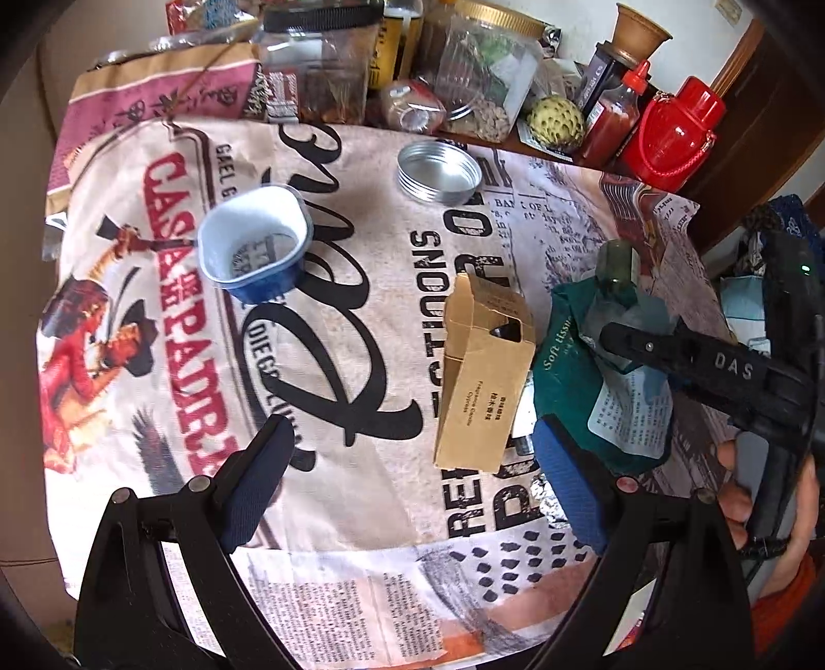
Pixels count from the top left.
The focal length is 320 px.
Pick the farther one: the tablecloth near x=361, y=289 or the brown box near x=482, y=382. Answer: The tablecloth.
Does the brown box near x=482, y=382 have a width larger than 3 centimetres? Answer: Yep.
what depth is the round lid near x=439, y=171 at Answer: 24 centimetres.
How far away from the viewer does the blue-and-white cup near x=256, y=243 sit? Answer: 20 centimetres.
